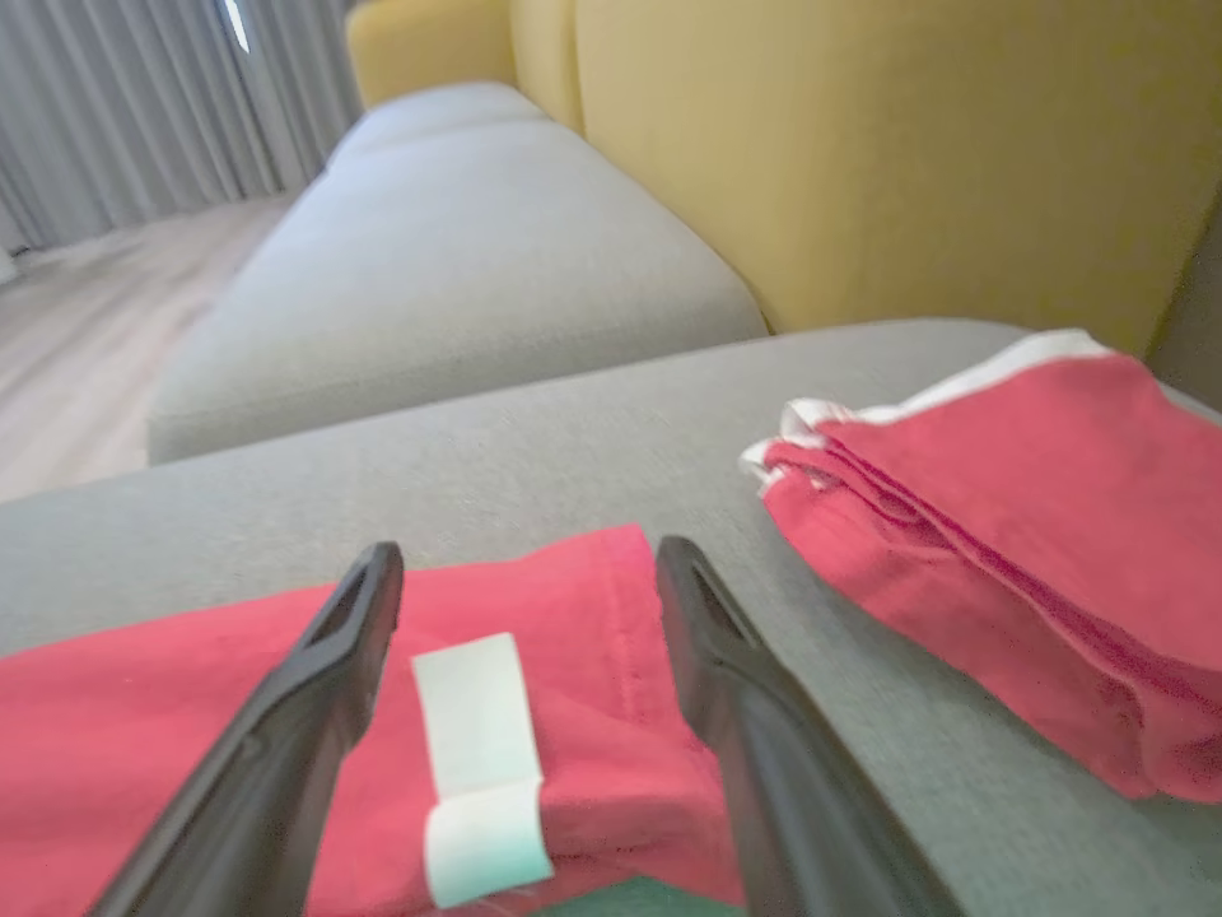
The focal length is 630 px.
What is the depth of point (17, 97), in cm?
287.4
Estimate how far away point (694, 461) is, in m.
0.271
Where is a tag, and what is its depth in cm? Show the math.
Location: (475, 738)
Endpoints: (433, 775), (538, 764)
Apparent size = sqrt((538 - 433)^2 + (775 - 764)^2) = 106 px
Physical size: about 2.4 cm
Distance = focal length * physical size / apparent size = 630 * 2.4 / 106 = 14.3 cm
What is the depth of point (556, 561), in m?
0.200
